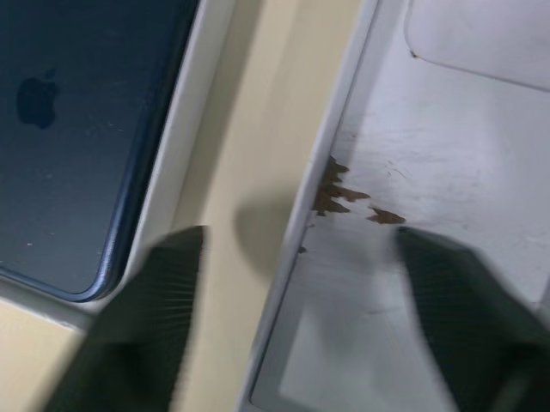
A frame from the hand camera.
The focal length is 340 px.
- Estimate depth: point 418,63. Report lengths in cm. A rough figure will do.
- 10 cm.
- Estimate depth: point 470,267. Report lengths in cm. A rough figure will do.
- 7 cm.
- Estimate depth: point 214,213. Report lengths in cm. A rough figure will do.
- 12 cm.
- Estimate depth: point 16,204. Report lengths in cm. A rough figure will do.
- 11 cm.
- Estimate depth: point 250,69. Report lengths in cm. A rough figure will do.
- 12 cm.
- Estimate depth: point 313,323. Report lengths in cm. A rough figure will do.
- 11 cm.
